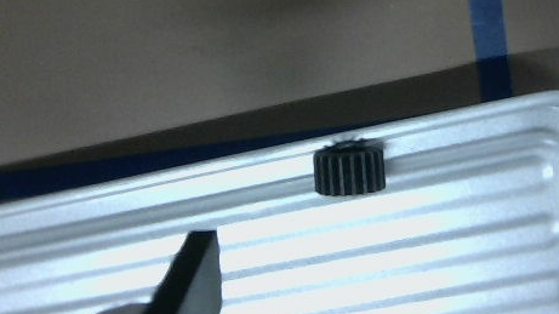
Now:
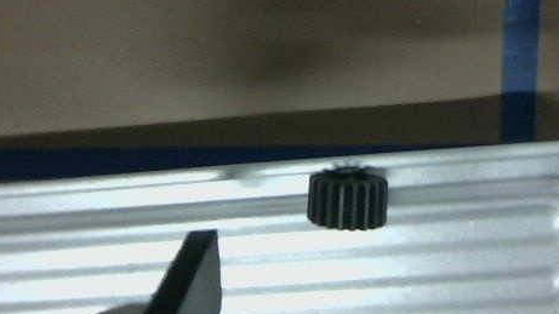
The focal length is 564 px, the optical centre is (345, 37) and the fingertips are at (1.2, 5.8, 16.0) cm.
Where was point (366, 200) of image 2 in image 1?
[362, 167]
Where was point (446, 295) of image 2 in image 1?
[454, 250]
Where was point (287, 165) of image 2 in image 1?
[293, 146]
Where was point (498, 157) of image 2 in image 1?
[482, 115]
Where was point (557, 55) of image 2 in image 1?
[521, 19]
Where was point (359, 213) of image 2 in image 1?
[358, 180]
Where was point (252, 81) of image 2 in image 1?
[255, 78]
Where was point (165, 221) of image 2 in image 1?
[195, 212]
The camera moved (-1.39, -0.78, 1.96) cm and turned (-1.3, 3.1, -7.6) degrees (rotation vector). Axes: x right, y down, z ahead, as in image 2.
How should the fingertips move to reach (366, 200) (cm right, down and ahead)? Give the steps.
Same point in image 1: (362, 167)
Lens distortion: small
With the camera's turn undone = (362, 167) rotated by (1.3, -3.1, 7.6) degrees = (315, 153)
Shift in x = 315 - 366 = -51 px
Pixels from centre = 315 - 345 = -30 px
Depth = (focal length · move right - pixels from centre · move ahead) / shift = (564 · (-1.39) - (-30) · 1.96) / (-51) = (-783.96 - (-58.8)) / (-51) = -725.16 / (-51) = 14.2 cm
Right of the camera = (x - centre x) · depth / focal length = (366 - 345) · 14.2 / 564 = 0.5 cm
Down from the camera = (y - centre y) · depth / focal length = (200 - 37) · 14.2 / 564 = 4.1 cm
Offset = (right, down, depth) - fingertips = (0.5, 4.1, 14.2) - (1.2, 5.8, 16.0) = (-0.7, -1.7, -1.8) cm
Would closing now pinch that exact spot? no
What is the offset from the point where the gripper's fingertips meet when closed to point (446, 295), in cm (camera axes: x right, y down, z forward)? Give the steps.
Same point in image 1: (454, 250)
Lens distortion: small
With the camera's turn undone = (454, 250) rotated by (1.3, -3.1, 7.6) degrees = (394, 244)
Shift in x = 394 - 446 = -52 px
Pixels from centre = 394 - 345 = 49 px
Depth = (focal length · move right - pixels from centre · move ahead) / shift = (564 · (-1.39) - 49 · 1.96) / (-52) = (-783.96 - 96.04) / (-52) = -880 / (-52) = 16.9 cm
Right of the camera = (x - centre x) · depth / focal length = (446 - 345) · 16.9 / 564 = 3.0 cm
Down from the camera = (y - centre y) · depth / focal length = (295 - 37) · 16.9 / 564 = 7.7 cm
Offset = (right, down, depth) - fingertips = (3.0, 7.7, 16.9) - (1.2, 5.8, 16.0) = (1.8, 1.9, 0.9) cm
Would closing now pinch that exact spot? no
